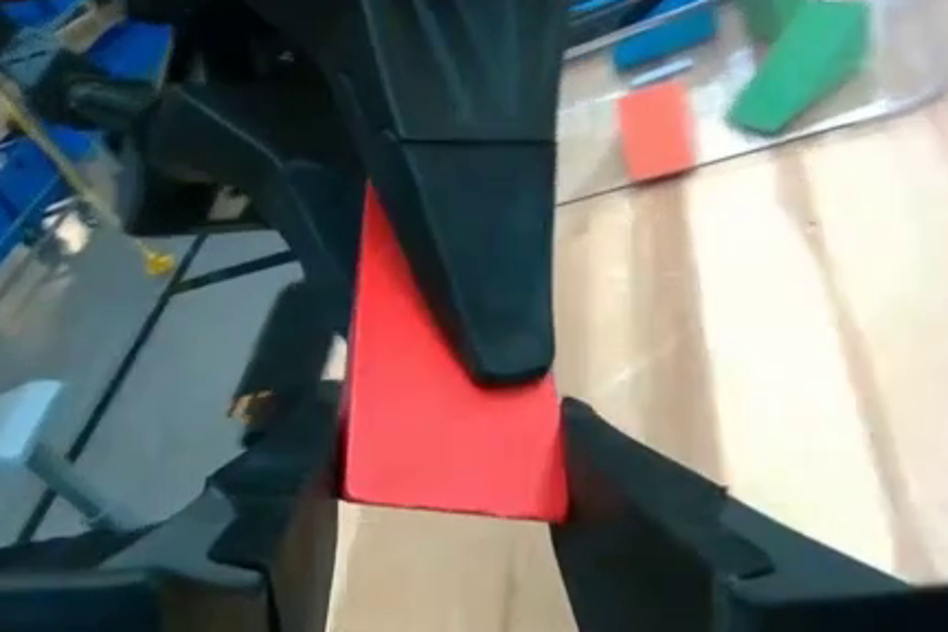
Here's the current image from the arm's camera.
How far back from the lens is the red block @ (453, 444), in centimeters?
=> 9.6cm
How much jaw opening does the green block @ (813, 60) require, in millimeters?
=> 34mm
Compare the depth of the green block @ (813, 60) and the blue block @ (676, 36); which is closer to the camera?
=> the green block
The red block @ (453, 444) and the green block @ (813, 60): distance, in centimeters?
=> 31.7cm
